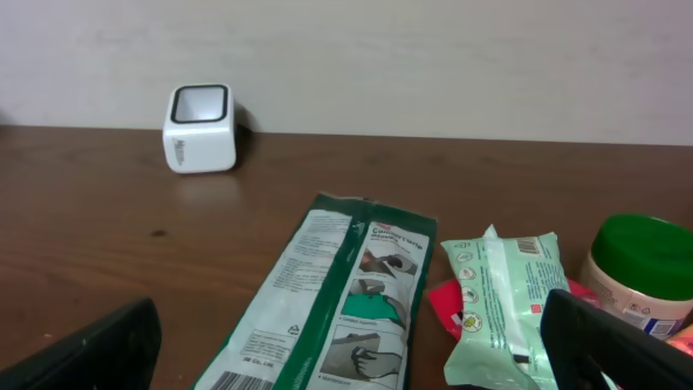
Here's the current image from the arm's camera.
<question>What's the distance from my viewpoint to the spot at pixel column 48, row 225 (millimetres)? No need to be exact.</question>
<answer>about 404 millimeters</answer>
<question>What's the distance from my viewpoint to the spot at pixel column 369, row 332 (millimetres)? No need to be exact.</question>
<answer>about 268 millimeters</answer>
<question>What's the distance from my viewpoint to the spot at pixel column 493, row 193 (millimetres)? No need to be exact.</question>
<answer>about 465 millimeters</answer>
